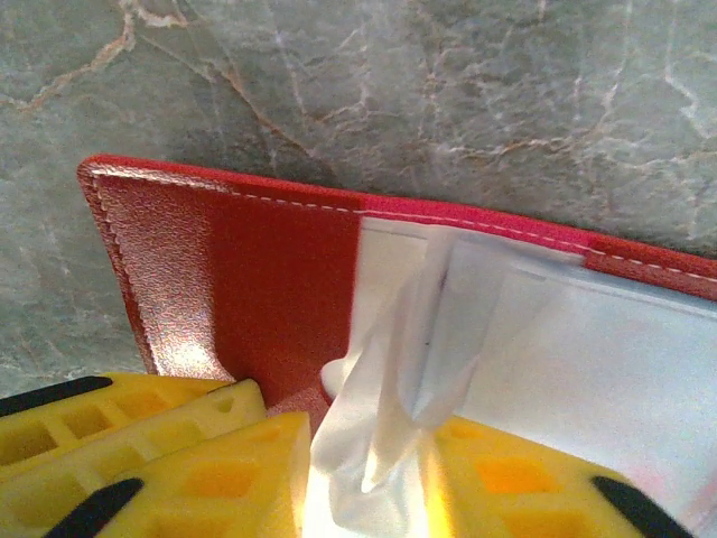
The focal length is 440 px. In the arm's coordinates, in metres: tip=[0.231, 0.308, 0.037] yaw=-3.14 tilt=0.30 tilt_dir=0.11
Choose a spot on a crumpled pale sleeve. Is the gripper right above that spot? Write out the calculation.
Crumpled pale sleeve: pixel (393, 393)
Spot straight below the gripper: (379, 391)
Error right in the image ≈ 0.004 m
Error up in the image ≈ -0.001 m
Image right, in the arm's axes = (cos(yaw), sin(yaw)) = (cos(-3.14), sin(-3.14)) = (-1.000, -0.002)
Image up, in the arm's axes = (-sin(yaw), cos(yaw)) = (0.002, -1.000)
Move = error right × image right + error up × image up = 0.004 × (-1.000, -0.002) + (-0.001) × (0.002, -1.000) = (-0.004, 0.001) m
New position = tip + move = (0.231, 0.308) + (-0.004, 0.001) = (0.227, 0.309) m
Distance to move = √((-0.004)² + 0.001²) = 0.004 m
Lined up (within 0.02 m)? 0.004 < 0.02, so yes
